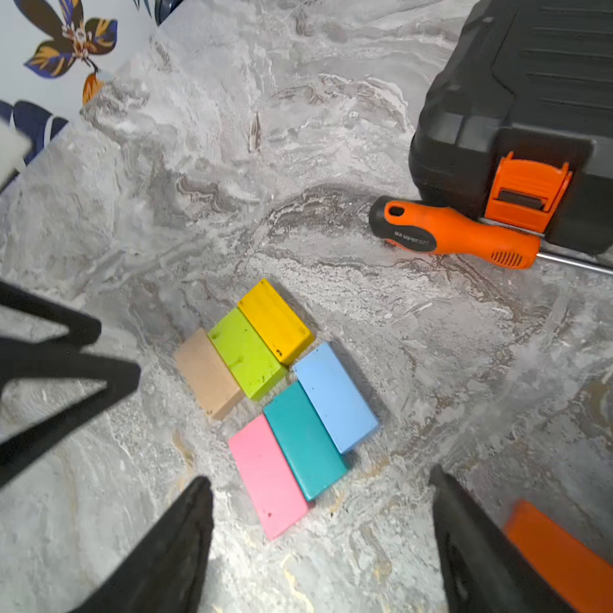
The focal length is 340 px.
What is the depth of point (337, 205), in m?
0.291
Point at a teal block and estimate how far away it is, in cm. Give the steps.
Position in the image: (304, 439)
Edges: (283, 452), (325, 429)
Size in pixels = sqrt((325 - 283)^2 + (452 - 429)^2) = 48 px
Real size: about 2.9 cm
Distance = focal length * real size / size in pixels = 340 * 2.9 / 48 = 20.5 cm
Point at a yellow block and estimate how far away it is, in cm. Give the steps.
Position in the image: (276, 322)
Edges: (249, 292), (300, 353)
Size in pixels = sqrt((300 - 249)^2 + (353 - 292)^2) = 80 px
Real size: about 6.1 cm
Distance = focal length * real size / size in pixels = 340 * 6.1 / 80 = 25.9 cm
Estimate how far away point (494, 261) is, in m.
0.225
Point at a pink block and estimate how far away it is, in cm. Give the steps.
Position in the image: (276, 496)
Edges: (246, 487), (288, 466)
Size in pixels = sqrt((288 - 246)^2 + (487 - 466)^2) = 47 px
Real size: about 2.9 cm
Distance = focal length * real size / size in pixels = 340 * 2.9 / 47 = 21.0 cm
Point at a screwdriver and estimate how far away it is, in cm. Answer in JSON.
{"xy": [426, 228], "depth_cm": 22.6}
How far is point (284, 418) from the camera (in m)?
0.220
